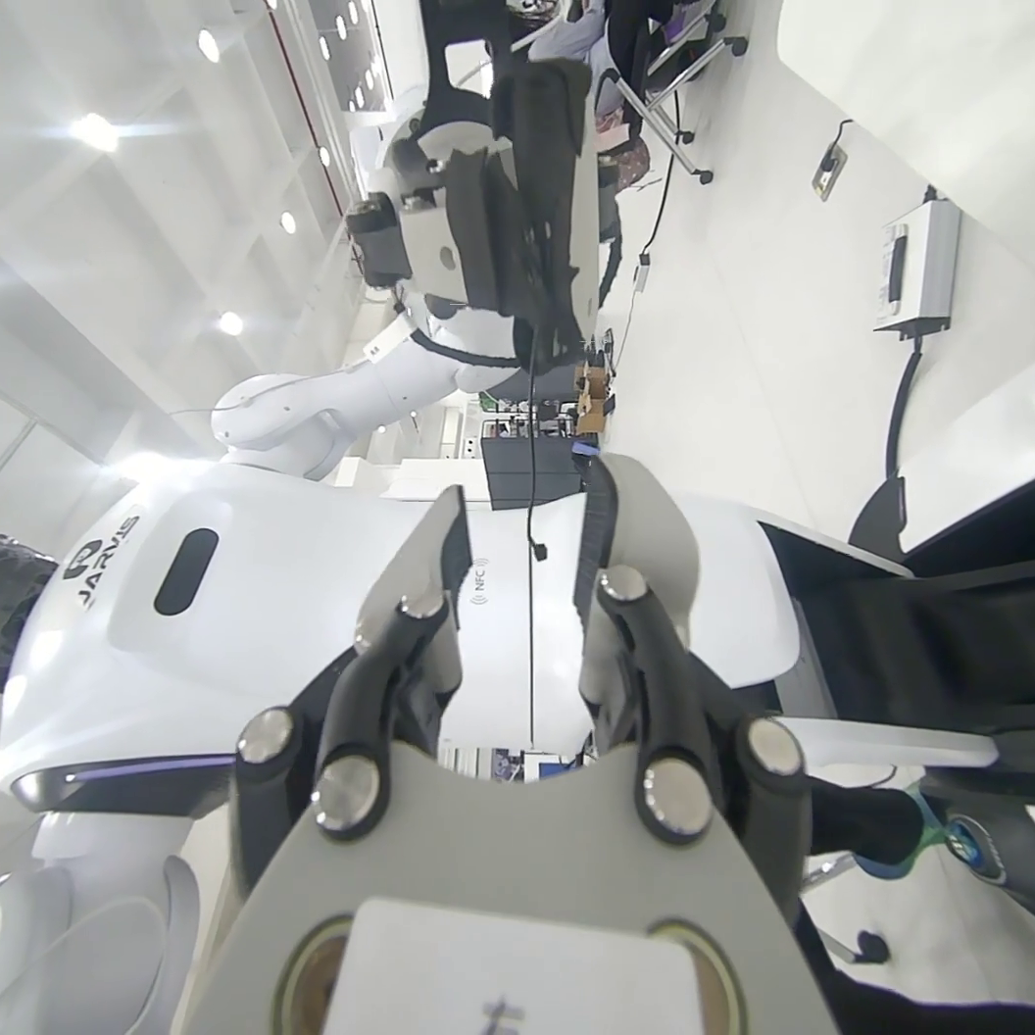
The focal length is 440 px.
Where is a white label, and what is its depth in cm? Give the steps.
Pixel: (418, 968)
Opposite edges: (342, 966), (693, 966)
Apparent size = 693 - 342 = 351 px
Actual size ~ 3.7 cm
Distance = focal length * actual size / apparent size = 440 * 3.7 / 351 = 4.6 cm
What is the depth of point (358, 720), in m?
0.066
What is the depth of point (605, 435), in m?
4.672
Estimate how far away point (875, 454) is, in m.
1.169
